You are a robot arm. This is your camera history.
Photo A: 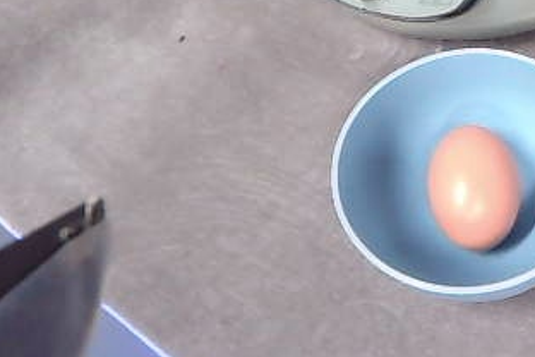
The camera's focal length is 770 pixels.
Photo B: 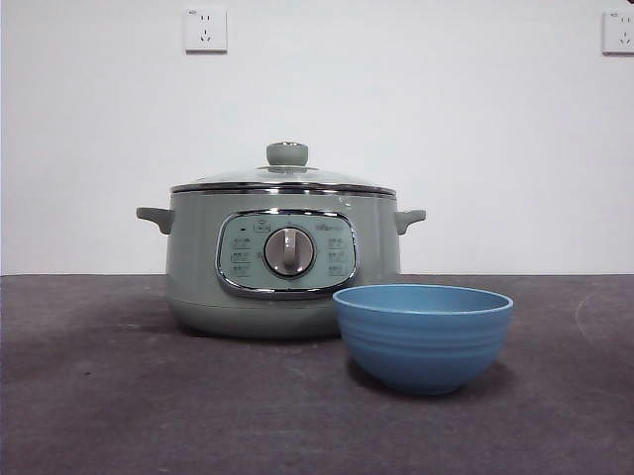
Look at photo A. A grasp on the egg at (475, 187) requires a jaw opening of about forty-two millimetres.
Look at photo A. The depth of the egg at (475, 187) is three hundred forty-nine millimetres.
